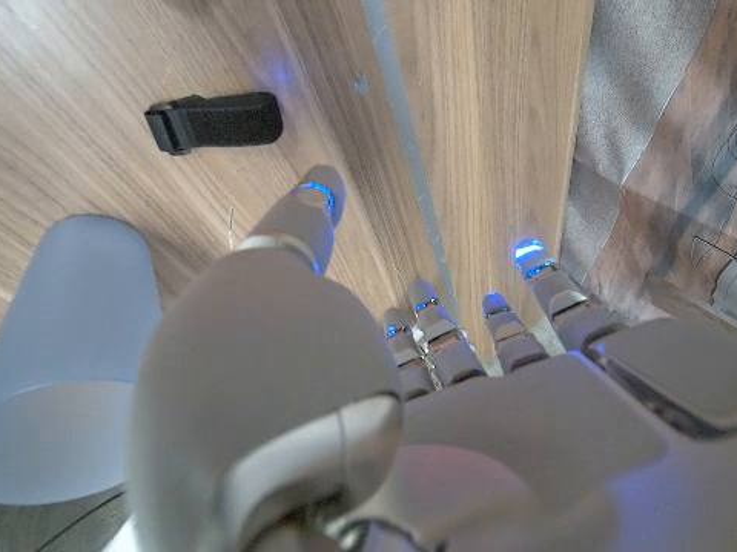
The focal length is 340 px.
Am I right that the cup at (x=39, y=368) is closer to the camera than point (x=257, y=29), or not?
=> Yes
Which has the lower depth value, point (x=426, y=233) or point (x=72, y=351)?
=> Point (x=72, y=351)
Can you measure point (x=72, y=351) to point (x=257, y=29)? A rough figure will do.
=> 23 centimeters
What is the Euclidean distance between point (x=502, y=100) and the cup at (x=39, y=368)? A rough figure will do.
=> 45 centimeters
